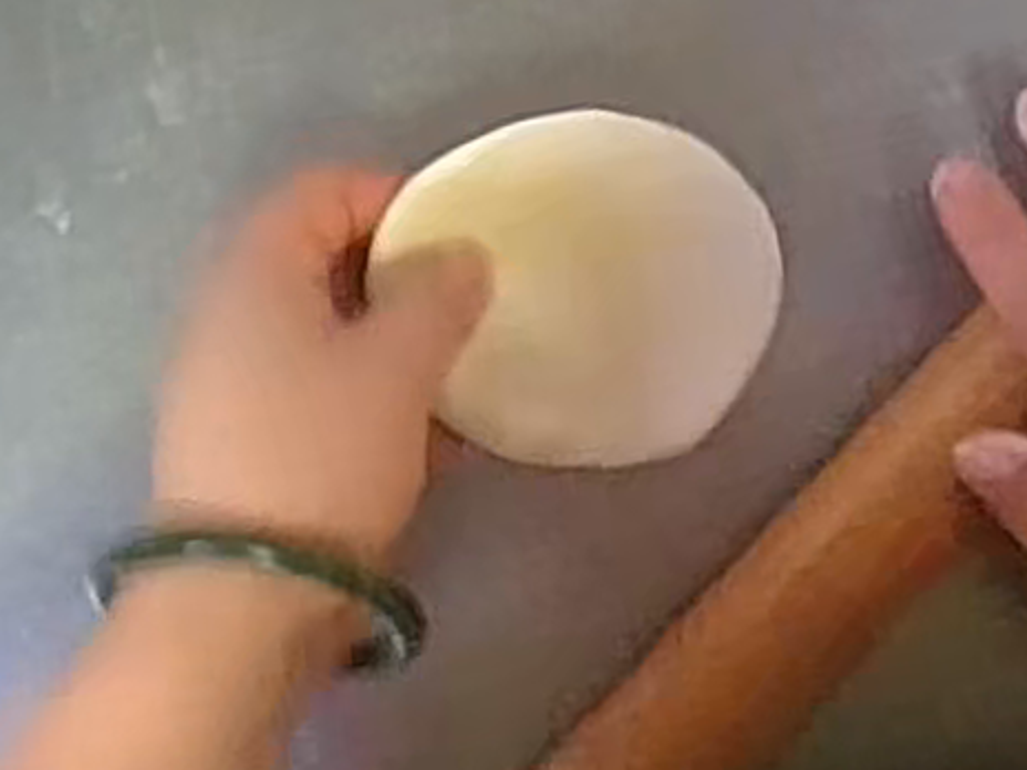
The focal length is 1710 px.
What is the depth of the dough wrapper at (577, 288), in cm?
40.0
